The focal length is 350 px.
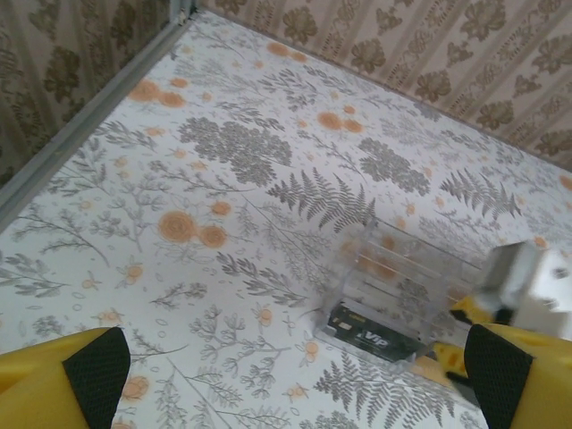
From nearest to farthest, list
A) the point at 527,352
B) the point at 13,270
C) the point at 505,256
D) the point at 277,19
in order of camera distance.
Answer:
the point at 527,352 → the point at 505,256 → the point at 13,270 → the point at 277,19

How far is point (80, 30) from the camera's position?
1.413ft

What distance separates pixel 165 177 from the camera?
1.360 feet

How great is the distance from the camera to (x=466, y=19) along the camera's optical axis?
0.574 metres

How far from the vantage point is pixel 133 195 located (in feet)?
1.279

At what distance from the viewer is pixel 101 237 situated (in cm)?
35.4

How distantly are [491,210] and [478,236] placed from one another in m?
0.071

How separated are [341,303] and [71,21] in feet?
1.467

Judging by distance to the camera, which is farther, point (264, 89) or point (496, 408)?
point (264, 89)

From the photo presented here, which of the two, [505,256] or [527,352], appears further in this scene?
[505,256]

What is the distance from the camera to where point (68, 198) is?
365 mm

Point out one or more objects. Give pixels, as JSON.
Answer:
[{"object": "clear card holder", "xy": [398, 278]}]

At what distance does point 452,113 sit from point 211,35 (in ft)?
1.610

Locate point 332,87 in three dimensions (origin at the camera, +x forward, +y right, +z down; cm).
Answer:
(61.2, 7.7, -22.5)

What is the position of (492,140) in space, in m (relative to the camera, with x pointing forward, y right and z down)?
(0.672, 0.395, -0.145)

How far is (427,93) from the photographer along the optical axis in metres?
0.688

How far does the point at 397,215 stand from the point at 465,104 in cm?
35.3

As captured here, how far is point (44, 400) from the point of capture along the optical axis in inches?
2.54
